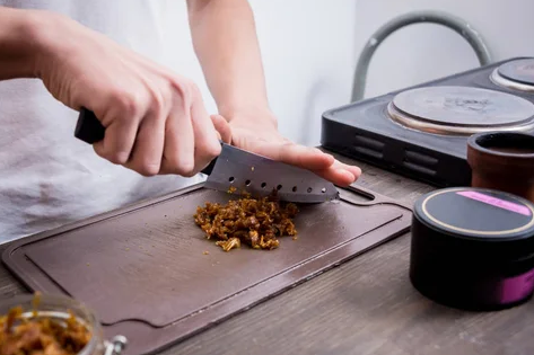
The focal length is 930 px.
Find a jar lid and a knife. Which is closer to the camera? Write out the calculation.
Jar lid: at (479, 214), depth ≈ 74.7 cm
Knife: at (239, 171), depth ≈ 90.1 cm
Depths: 74.7 < 90.1
Closer: jar lid
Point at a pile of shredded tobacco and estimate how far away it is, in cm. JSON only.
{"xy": [19, 348], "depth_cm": 60.5}
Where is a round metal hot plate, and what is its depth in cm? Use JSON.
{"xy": [463, 111], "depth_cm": 102.6}
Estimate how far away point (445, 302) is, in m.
0.744
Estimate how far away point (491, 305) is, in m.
0.735
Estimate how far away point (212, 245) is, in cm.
83.8
